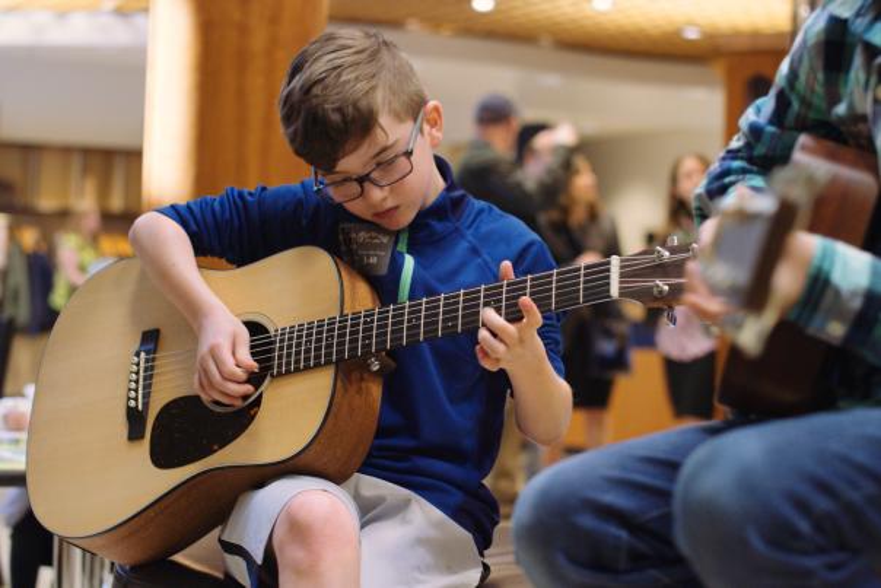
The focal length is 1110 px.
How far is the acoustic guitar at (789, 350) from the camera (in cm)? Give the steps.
Edges: (833, 142), (769, 418)
True size ≈ 31.2 cm
Apparent size = √((833 - 769)² + (418 - 142)²) = 283 px
Depth = focal length · true size / apparent size = 1110 · 31.2 / 283 = 122.4 cm
